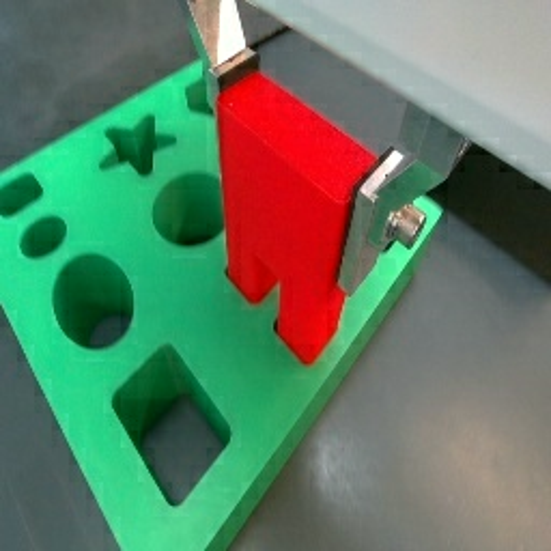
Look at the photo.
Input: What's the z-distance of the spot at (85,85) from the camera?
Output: It's about 12.6 in away.
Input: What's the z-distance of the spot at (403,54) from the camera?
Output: It's about 2.6 in away.
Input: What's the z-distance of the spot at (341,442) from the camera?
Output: It's about 7.9 in away.
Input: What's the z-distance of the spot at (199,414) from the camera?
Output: It's about 8.1 in away.
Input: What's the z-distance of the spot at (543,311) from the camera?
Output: It's about 9.8 in away.
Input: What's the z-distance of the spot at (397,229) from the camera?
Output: It's about 4.3 in away.
